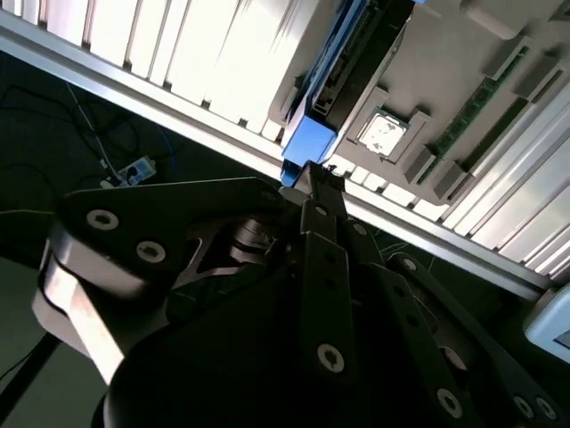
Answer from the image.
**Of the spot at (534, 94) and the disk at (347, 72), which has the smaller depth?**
the disk at (347, 72)

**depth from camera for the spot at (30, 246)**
1.524 metres

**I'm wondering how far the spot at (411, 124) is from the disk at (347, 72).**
0.170 metres

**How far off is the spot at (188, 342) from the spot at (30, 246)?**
1.827 metres

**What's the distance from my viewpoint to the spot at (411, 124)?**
0.320 metres

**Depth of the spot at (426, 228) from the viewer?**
0.396 metres

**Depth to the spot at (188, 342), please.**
0.063 metres

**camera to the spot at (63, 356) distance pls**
1.435 metres

